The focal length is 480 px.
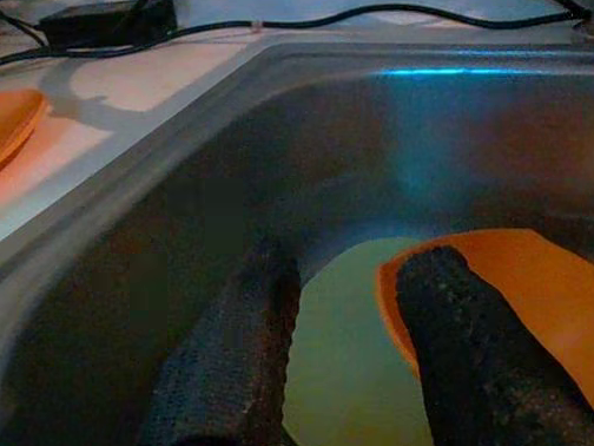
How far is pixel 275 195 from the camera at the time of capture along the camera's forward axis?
1.147 ft

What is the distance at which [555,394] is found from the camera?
0.196 ft

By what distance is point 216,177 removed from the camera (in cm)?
30.3

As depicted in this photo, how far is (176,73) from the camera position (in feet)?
1.29

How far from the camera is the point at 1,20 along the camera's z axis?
576 millimetres

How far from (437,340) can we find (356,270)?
311mm

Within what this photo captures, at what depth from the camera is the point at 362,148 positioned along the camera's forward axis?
1.200ft

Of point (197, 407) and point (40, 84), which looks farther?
point (40, 84)

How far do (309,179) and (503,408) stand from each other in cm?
31.2

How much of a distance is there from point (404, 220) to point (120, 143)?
0.23 metres

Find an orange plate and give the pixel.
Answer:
(554, 328)

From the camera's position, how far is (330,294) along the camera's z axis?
37.4 cm

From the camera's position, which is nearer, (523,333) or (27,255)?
(523,333)

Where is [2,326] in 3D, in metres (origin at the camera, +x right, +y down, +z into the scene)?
(-0.111, 0.039, 0.181)

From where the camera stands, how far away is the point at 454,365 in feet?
0.23

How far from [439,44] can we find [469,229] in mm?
149

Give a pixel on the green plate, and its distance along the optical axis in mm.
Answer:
[342, 388], 306 mm

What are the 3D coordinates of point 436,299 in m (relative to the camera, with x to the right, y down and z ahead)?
(0.025, 0.014, 0.083)

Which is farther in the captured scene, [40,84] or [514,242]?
[40,84]
